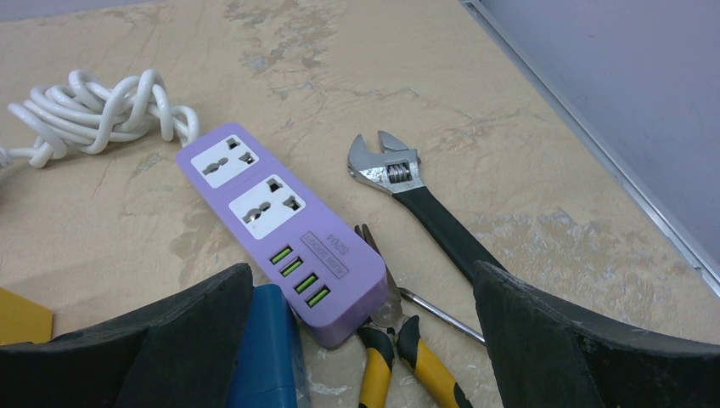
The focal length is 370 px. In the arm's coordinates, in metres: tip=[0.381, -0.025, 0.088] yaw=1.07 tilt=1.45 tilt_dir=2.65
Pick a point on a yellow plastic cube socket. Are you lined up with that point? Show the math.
Yellow plastic cube socket: at (25, 318)
Spot straight below the gripper: (365, 313)
Gap right in the picture ~ -0.175 m
Gap up in the picture ~ -0.001 m
Picture right, in the arm's axes = (cos(yaw), sin(yaw)) = (cos(1.07), sin(1.07)) = (0.480, 0.877)
Picture up, in the arm's axes = (-sin(yaw), cos(yaw)) = (-0.877, 0.480)
Move = gap right * picture right + gap up * picture up = -0.175 * (0.480, 0.877) + (-0.001) * (-0.877, 0.480) = (-0.083, -0.154) m
Goal = tip + move = (0.381, -0.025) + (-0.083, -0.154) = (0.298, -0.179) m
Length of the move = sqrt((-0.083)**2 + (-0.154)**2) = 0.175 m
Lined up (within 0.02 m)? 0.175 >= 0.02, so no
